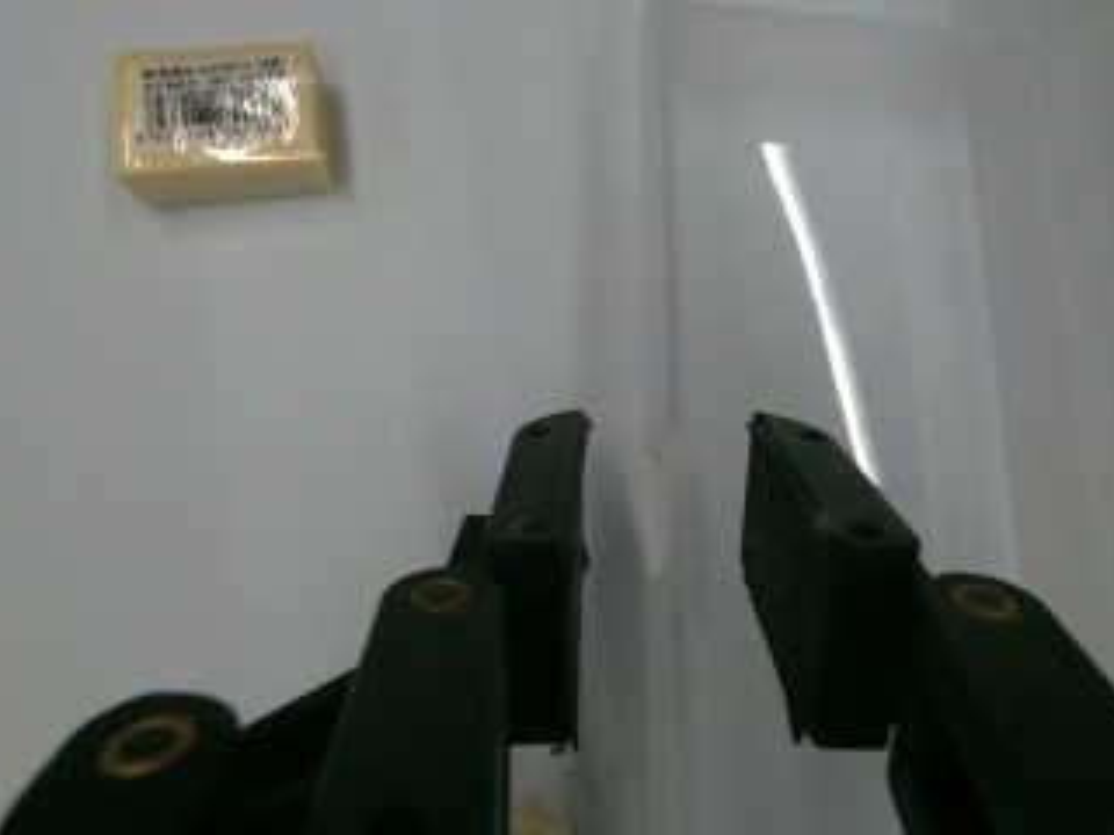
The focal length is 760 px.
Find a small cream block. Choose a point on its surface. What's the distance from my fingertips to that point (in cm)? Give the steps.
Where the fingertips would meet: pixel (650, 461), depth ≈ 11.2 cm
Small cream block: pixel (221, 140), depth ≈ 12.3 cm
Forward = object depth - fingertip depth = 12.3 - 11.2 = 1.1 cm
Right of the fingertips ≈ -6.9 cm
Down from the fingertips ≈ -5.2 cm
Distance = √(forward² + right² + down²) = √(1.1² + (-6.9)² + (-5.2)²) = 8.7 cm
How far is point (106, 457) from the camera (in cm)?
12.3
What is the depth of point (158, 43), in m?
0.140
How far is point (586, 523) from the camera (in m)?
0.128
